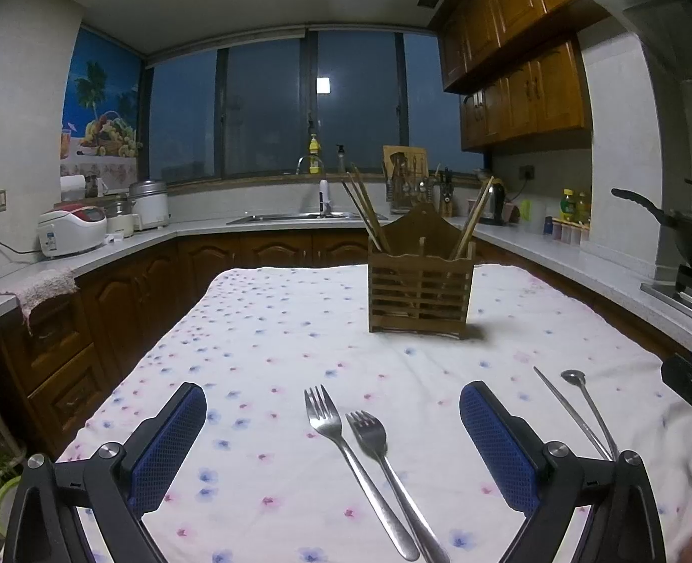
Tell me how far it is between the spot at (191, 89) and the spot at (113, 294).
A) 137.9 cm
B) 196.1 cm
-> B
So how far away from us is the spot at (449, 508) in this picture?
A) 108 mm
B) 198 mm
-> B
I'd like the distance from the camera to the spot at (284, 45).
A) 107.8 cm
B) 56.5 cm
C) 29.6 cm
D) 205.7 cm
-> D
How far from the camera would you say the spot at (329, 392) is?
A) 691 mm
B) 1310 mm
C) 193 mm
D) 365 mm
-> D
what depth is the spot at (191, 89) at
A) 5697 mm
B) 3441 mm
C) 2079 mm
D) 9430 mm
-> C
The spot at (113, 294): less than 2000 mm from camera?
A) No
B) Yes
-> B
